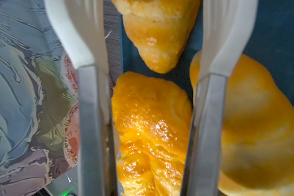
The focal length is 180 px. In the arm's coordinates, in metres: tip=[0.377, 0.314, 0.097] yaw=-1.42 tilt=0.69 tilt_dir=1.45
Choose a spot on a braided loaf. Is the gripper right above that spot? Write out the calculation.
Braided loaf: at (148, 143)
Spot straight below the gripper: (182, 154)
Error right in the picture ≈ -0.026 m
Error up in the picture ≈ -0.001 m
Picture right, in the arm's axes = (cos(yaw), sin(yaw)) = (cos(-1.42), sin(-1.42)) = (0.150, -0.989)
Picture up, in the arm's axes = (-sin(yaw), cos(yaw)) = (0.989, 0.150)
Move = error right * picture right + error up * picture up = -0.026 * (0.150, -0.989) + (-0.001) * (0.989, 0.150) = (-0.005, 0.026) m
Target = tip + move = (0.377, 0.314) + (-0.005, 0.026) = (0.372, 0.340) m
Distance to move = sqrt((-0.005)^2 + 0.026^2) = 0.026 m
Lined up (within 0.02 m)? 0.026 >= 0.02, so no
